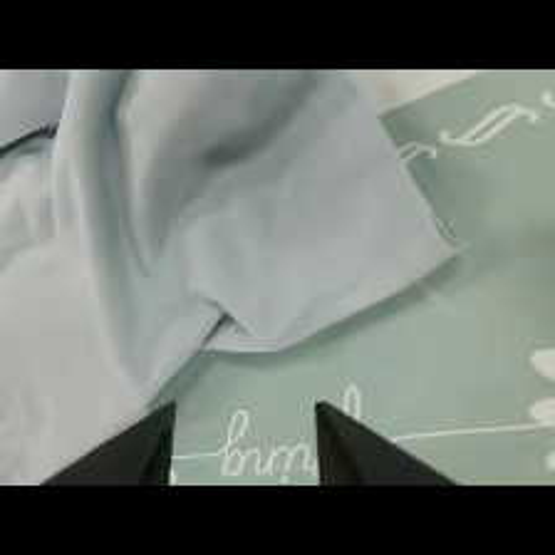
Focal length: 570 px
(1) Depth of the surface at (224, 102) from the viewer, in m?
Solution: 0.260 m.
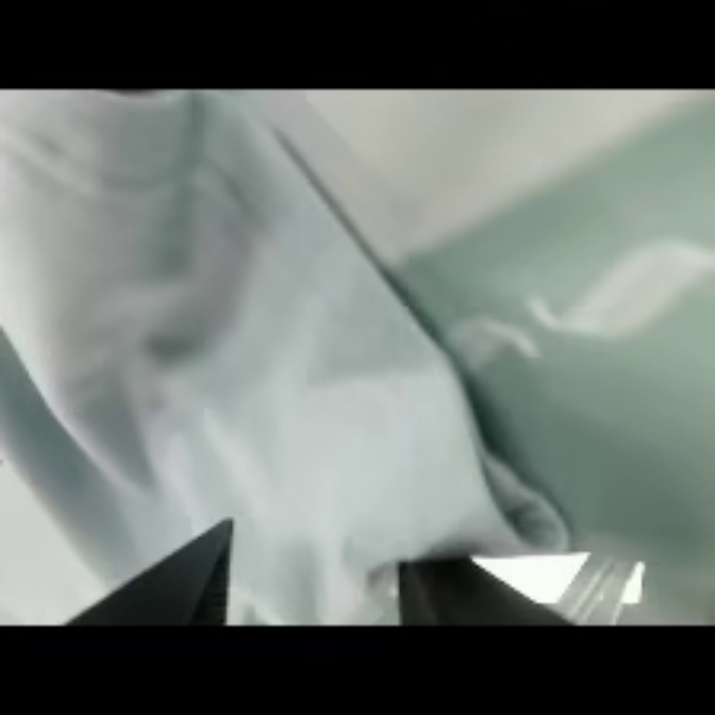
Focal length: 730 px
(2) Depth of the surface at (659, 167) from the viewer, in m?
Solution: 0.103 m.
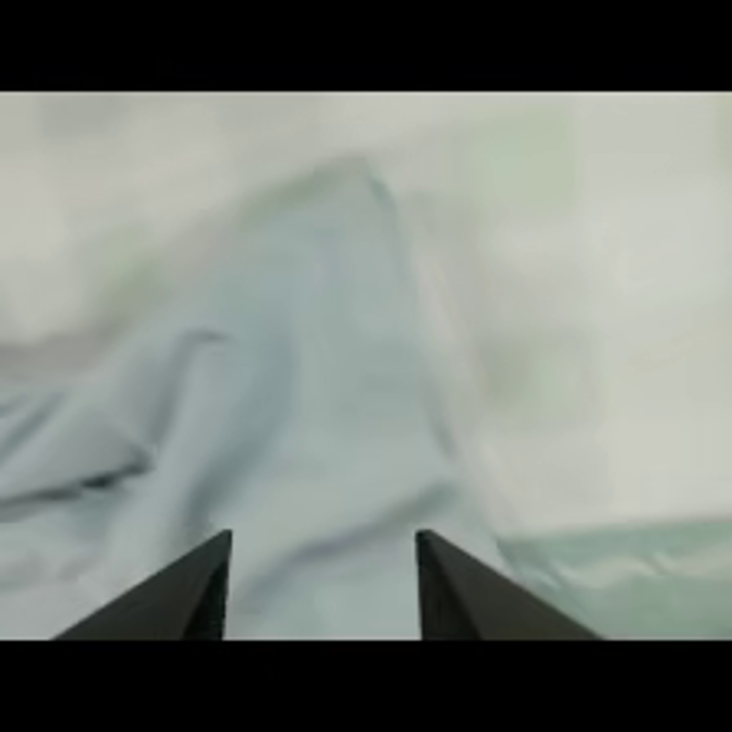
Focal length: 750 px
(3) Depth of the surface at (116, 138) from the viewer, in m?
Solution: 0.305 m.
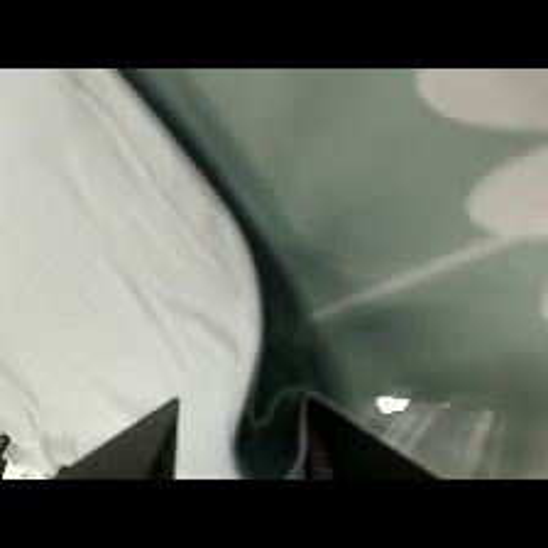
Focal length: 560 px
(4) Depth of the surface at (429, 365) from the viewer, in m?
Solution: 0.143 m.
